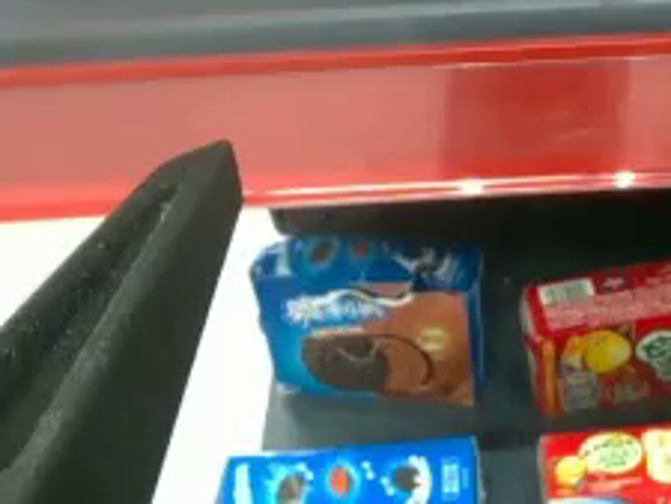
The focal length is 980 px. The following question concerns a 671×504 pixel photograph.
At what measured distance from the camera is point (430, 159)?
0.26m

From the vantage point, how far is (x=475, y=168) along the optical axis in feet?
0.85

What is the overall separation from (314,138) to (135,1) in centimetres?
5.7

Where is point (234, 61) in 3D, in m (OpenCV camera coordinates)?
(-0.024, -0.047, 0.252)

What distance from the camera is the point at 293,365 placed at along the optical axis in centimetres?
64.4

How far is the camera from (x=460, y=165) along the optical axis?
0.26m

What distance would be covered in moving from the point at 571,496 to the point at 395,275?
0.17m

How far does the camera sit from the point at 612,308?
56.4 cm

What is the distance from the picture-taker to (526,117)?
247mm

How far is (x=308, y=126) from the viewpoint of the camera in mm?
257

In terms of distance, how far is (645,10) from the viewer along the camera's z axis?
236 millimetres

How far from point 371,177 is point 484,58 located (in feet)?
0.15

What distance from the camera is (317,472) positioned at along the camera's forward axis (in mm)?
525

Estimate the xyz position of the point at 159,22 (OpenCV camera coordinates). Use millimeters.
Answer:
(-42, -58, 258)

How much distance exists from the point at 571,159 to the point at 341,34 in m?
0.07

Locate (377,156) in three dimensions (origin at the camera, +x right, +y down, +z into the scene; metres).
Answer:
(0.012, -0.025, 0.261)
